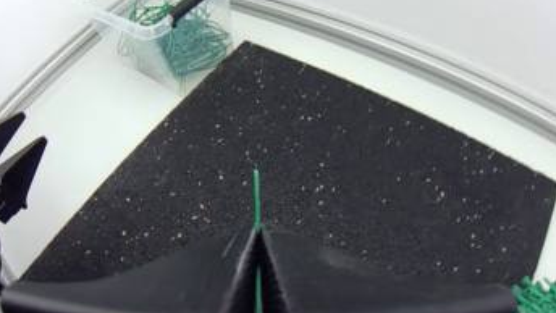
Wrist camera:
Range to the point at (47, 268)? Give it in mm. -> Roughly 456 millimetres.
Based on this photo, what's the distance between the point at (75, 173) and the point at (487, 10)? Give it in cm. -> Roughly 71.1 centimetres.
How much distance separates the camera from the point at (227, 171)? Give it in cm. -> Roughly 51.6 centimetres.
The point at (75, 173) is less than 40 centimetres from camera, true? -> No.
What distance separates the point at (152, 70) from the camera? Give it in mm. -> Roughly 606 millimetres.
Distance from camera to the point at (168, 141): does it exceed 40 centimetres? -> Yes.
